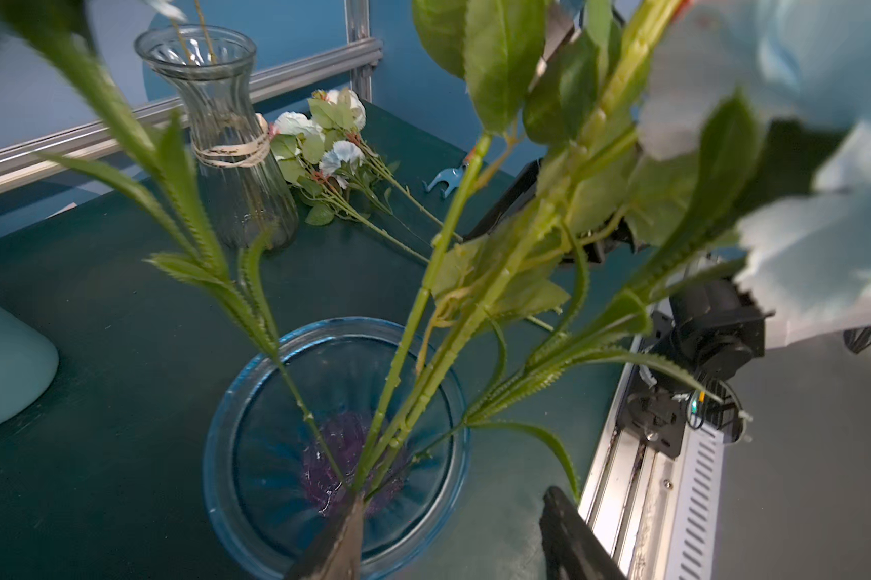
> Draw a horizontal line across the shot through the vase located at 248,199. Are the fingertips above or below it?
The fingertips appear below the vase located at 248,199 in the shot.
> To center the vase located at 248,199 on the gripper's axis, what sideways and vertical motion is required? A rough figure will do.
24 centimetres to the left and 0 centimetres up to line up with the vase located at 248,199.
